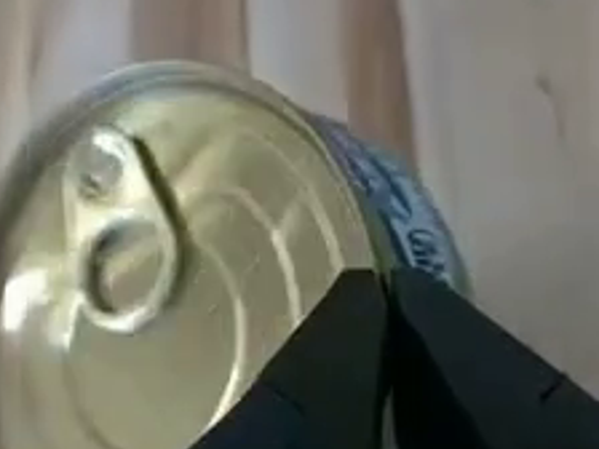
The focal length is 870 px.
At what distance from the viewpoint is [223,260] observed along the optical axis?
0.127 meters

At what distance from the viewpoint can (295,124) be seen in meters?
0.122

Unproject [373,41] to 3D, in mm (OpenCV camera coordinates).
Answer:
(18, -45, 207)

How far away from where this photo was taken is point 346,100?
20.7cm

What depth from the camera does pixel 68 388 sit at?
13.8 centimetres

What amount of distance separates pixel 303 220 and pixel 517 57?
0.287 feet

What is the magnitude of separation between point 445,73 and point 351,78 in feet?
0.080

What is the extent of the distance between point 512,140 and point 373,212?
75 millimetres

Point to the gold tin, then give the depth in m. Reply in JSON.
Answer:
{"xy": [161, 276], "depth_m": 0.130}

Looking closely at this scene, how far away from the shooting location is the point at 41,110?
0.883 ft

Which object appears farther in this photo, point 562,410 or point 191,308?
point 191,308

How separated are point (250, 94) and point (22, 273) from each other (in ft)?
0.172

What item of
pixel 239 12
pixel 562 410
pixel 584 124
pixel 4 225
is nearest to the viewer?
pixel 562 410

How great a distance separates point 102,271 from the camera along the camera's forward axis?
0.139 metres

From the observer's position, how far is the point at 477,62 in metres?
0.191

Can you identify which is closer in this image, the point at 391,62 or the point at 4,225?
the point at 4,225

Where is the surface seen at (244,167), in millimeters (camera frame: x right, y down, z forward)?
(-8, -9, 128)

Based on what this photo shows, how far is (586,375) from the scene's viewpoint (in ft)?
0.531
